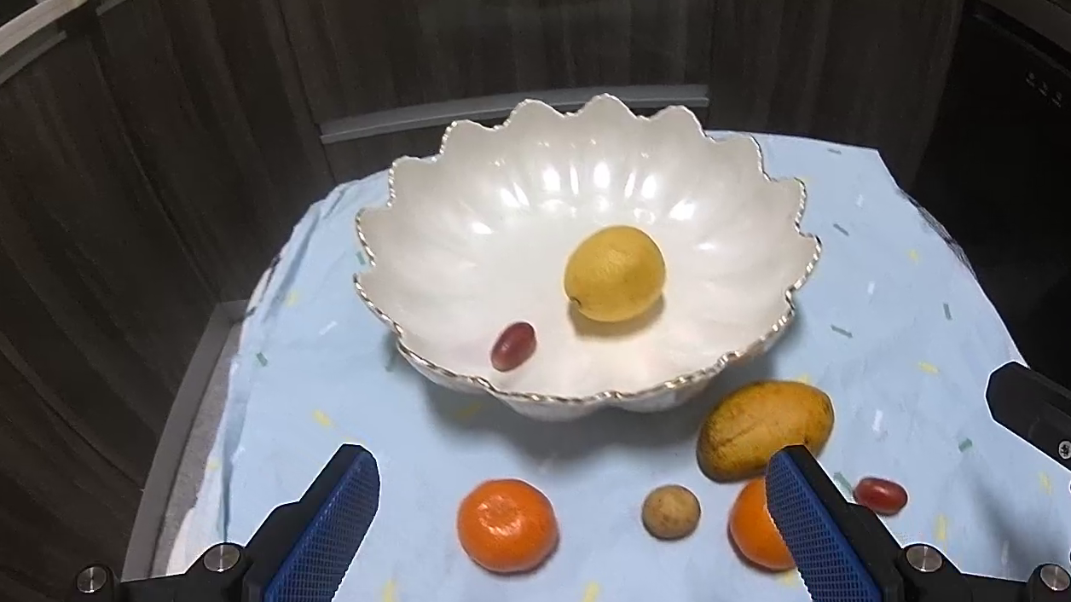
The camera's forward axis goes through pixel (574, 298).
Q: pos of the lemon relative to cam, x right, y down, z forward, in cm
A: [2.3, -2.0, 29.1]
